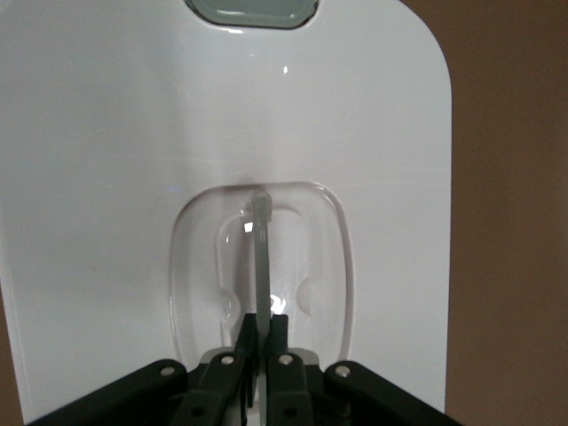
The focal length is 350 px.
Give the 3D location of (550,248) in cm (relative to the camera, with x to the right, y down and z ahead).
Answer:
(33.7, 4.1, 43.5)

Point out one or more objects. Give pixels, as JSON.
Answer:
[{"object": "clear handle", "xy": [261, 257]}]

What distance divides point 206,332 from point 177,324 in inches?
0.57

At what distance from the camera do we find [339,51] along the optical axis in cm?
17.2

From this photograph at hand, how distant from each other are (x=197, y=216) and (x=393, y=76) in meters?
0.12

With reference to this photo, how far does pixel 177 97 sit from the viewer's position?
155mm

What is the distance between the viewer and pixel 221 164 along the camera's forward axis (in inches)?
6.37

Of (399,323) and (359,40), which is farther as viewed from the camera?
(399,323)

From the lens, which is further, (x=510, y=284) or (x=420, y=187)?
(x=510, y=284)

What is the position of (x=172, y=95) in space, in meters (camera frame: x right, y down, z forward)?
(-0.052, -0.055, 0.155)

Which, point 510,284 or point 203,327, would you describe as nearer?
point 203,327

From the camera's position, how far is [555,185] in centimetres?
42.4

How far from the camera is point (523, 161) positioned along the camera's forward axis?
407 mm

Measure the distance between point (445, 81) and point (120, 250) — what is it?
19.1 centimetres

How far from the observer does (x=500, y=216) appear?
407mm

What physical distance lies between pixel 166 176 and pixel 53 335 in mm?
89

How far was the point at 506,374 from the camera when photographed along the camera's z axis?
0.44 m

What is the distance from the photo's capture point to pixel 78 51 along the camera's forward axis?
0.14 metres
